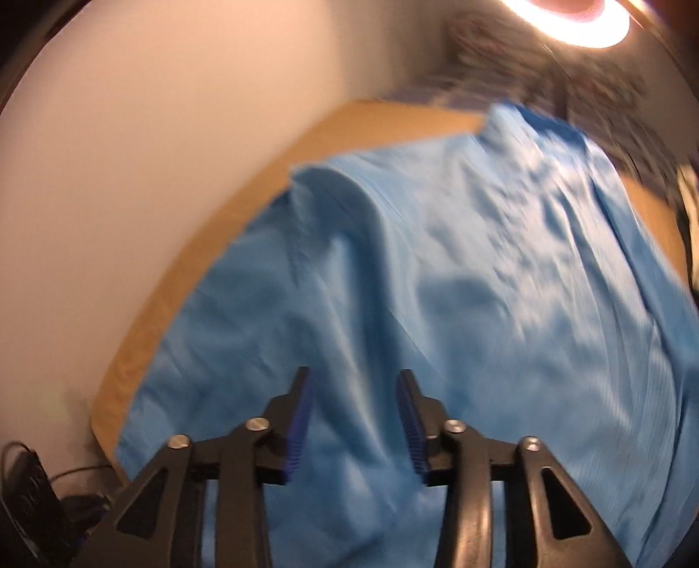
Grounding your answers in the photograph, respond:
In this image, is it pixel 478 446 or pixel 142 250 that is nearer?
pixel 478 446

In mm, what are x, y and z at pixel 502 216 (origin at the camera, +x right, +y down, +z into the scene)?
(136, -73, 206)

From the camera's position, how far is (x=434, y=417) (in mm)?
77

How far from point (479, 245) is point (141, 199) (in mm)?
340

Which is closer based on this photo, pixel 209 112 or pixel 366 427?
pixel 366 427

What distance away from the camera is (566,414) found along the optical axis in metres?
0.127

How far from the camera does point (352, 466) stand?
142 millimetres

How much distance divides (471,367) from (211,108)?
37.3 centimetres

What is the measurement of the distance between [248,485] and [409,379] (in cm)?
6.8

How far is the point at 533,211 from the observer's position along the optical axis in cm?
21.1

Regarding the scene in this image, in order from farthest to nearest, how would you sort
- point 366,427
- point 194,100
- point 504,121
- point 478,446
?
point 504,121
point 194,100
point 366,427
point 478,446

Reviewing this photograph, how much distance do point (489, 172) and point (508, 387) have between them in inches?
8.73

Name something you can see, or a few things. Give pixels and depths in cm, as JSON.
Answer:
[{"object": "garment", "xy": [502, 284], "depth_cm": 17.7}]

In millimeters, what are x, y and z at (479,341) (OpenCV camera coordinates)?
(86, 30, 164)

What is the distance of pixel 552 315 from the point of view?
0.160 metres

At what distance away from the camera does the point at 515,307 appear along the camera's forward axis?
169 mm

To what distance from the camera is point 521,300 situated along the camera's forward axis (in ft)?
0.559

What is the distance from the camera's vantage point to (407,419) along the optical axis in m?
0.087
